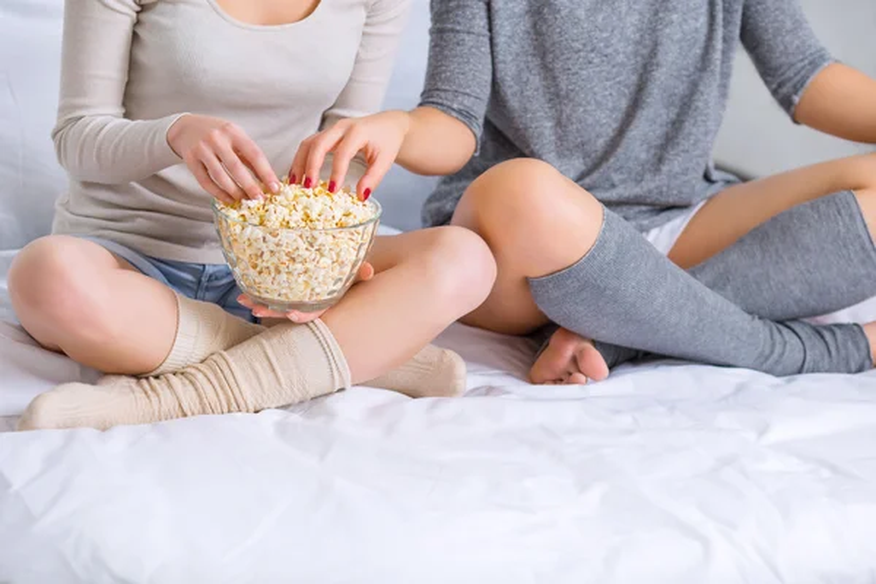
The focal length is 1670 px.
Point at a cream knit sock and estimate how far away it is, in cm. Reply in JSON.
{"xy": [206, 384], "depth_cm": 182.4}
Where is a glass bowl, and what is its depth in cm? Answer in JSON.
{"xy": [295, 260], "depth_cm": 171.4}
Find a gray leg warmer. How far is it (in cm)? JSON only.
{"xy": [682, 313], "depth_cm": 200.7}
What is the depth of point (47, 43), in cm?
241.4
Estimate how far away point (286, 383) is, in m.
1.84
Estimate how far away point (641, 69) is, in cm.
225.7
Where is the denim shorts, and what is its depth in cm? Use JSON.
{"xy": [186, 278], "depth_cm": 204.0}
